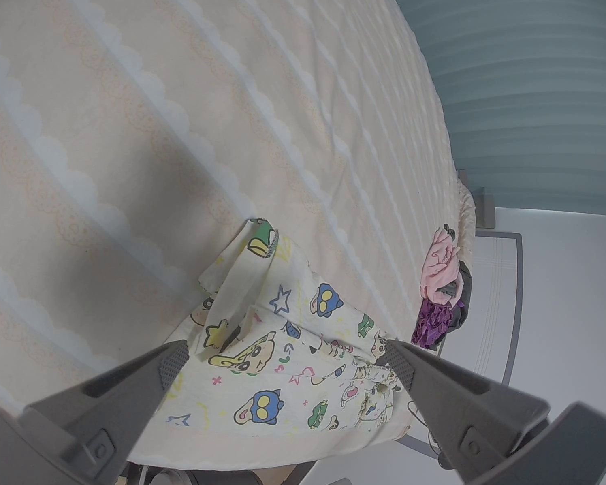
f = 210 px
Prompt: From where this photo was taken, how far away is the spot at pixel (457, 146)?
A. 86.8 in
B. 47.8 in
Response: B

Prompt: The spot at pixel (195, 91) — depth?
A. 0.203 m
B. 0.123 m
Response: B

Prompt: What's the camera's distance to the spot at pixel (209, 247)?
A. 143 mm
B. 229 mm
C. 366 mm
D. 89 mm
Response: A

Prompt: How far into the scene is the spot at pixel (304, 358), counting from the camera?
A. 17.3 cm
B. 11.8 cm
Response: A

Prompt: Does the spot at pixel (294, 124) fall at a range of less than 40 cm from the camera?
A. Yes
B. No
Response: A

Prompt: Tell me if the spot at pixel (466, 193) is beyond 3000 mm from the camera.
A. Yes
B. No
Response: B

